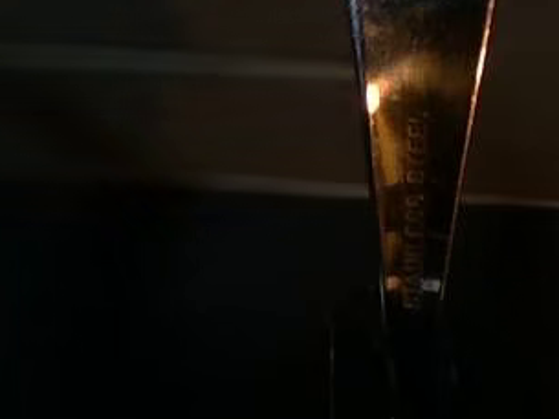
The vector from the surface at x=385, y=35 to the surface at x=431, y=72 has a length of 0.7 cm.
Taking depth into account, the surface at x=402, y=268 and the surface at x=371, y=147 are 1.5 cm apart.
Along the camera's viewing axis, the surface at x=402, y=268 is 8.0 cm out.
The estimated depth of the surface at x=451, y=101 from the camera is 8.1 cm.
The distance between the lens and the surface at x=371, y=147 is 8.5 cm.
From where the picture was taken, the surface at x=420, y=222 is about 8.2 cm away.
